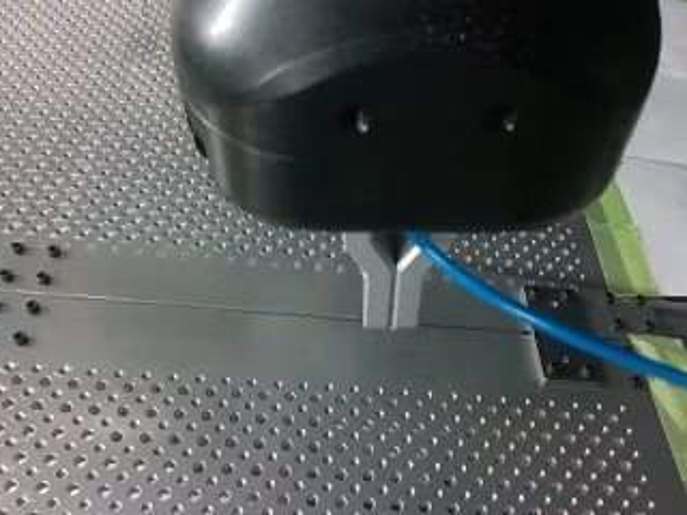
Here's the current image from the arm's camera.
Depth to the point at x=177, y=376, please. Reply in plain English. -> The camera is 20 inches from the point at x=177, y=376.
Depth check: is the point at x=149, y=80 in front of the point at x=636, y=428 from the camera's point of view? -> Nope
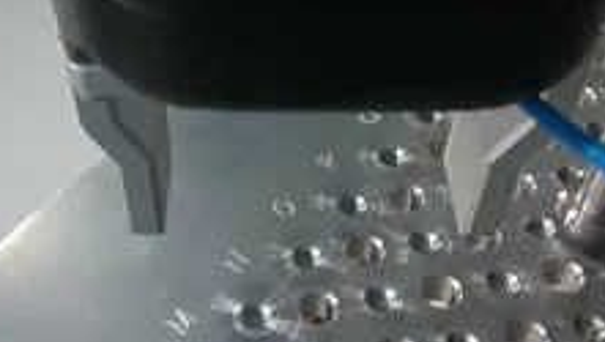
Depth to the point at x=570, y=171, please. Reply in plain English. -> The camera is 9 inches from the point at x=570, y=171.
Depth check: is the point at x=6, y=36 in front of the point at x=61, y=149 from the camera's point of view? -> Nope
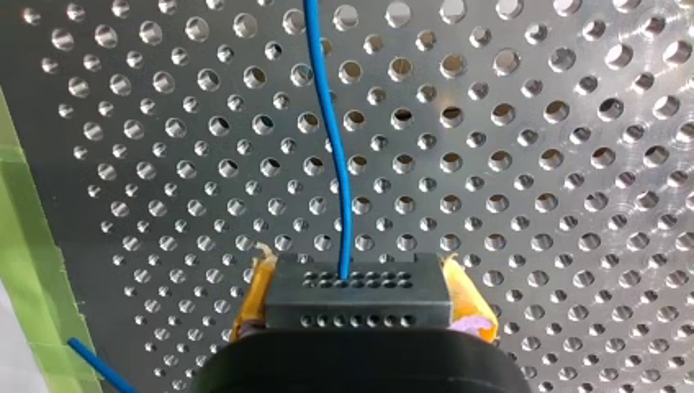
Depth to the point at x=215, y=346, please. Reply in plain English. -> The camera is 11 inches from the point at x=215, y=346.
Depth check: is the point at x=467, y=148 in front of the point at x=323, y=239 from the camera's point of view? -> Yep
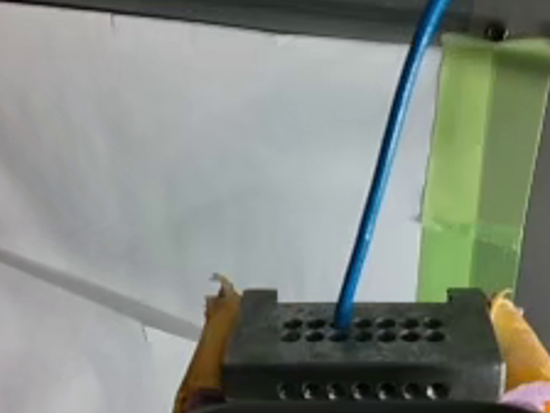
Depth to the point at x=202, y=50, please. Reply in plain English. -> The camera is 16 inches from the point at x=202, y=50.
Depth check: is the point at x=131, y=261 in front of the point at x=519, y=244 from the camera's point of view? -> Nope
